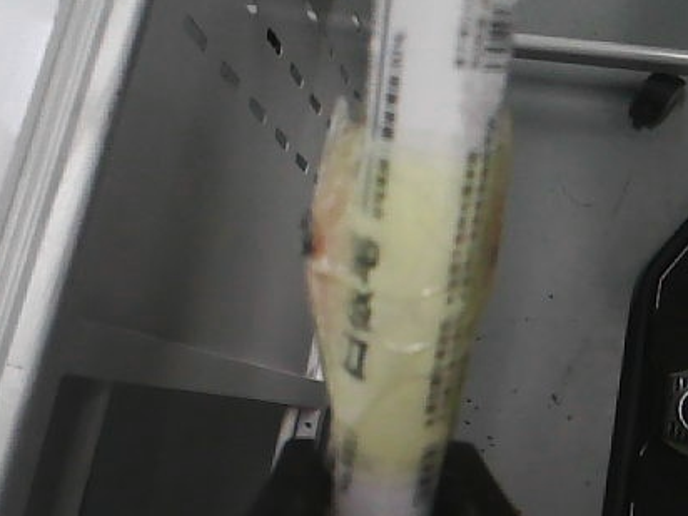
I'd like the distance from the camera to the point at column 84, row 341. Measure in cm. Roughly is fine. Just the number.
30
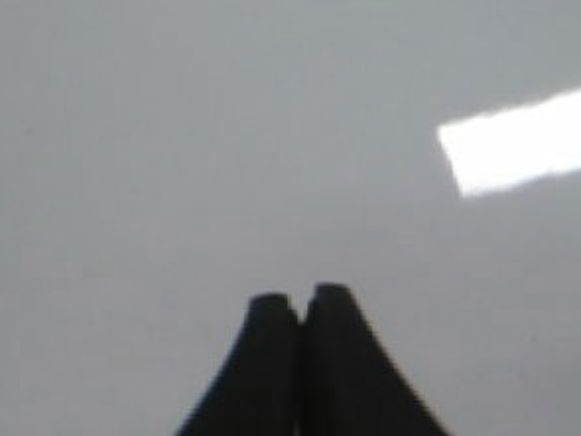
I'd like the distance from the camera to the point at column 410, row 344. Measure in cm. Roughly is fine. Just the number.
34
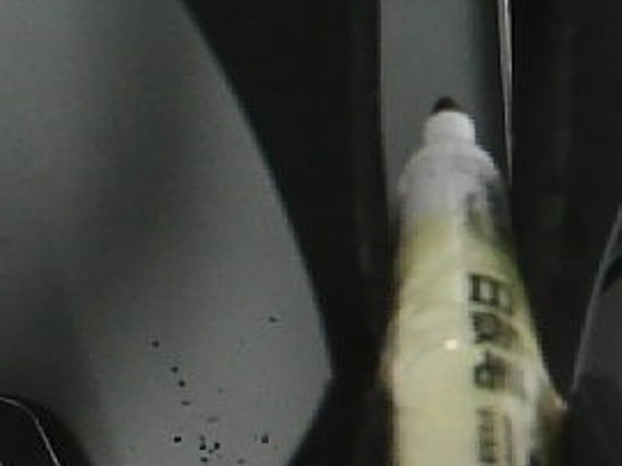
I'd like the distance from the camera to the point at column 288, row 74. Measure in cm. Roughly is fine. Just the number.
10
